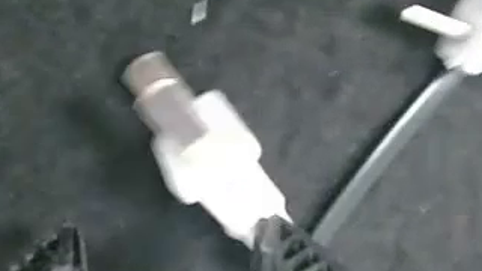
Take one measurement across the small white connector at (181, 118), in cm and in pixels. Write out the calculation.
True size ≈ 3.8 cm
Edge pixels: (140, 56), (254, 226)
Apparent size = √((254 - 140)² + (226 - 56)²) = 205 px
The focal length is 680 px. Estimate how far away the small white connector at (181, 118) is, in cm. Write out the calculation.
Distance = focal length × true size / apparent size = 680 × 3.8 / 205 = 12.6 cm
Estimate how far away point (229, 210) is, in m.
0.126
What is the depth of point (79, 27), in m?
0.115
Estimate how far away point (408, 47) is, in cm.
13.5
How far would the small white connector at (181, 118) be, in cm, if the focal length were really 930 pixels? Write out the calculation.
Distance = focal length × true size / apparent size = 930 × 3.8 / 205 = 17.2 cm
